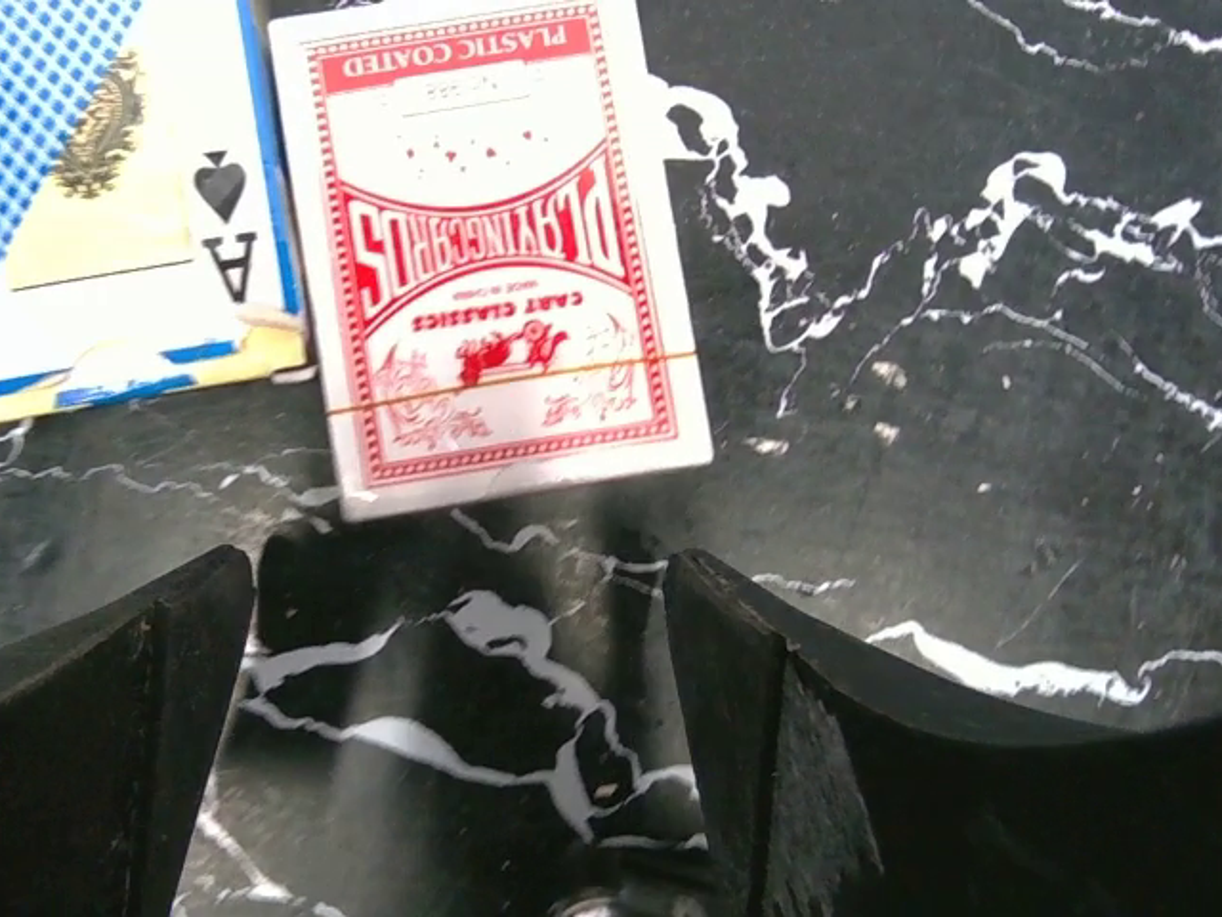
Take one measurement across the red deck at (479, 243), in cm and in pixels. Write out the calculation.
Actual size ≈ 6.5 cm
Opposite edges: (305, 272), (671, 213)
Size in pixels = √((671 - 305)² + (272 - 213)²) = 371 px
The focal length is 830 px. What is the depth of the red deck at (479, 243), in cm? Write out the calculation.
Depth = focal length × actual size / size in pixels = 830 × 6.5 / 371 = 14.5 cm
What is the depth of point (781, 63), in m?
0.165
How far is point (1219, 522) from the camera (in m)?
0.164
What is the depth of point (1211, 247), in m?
0.166
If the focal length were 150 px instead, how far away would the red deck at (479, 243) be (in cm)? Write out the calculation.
Depth = focal length × actual size / size in pixels = 150 × 6.5 / 371 = 2.6 cm
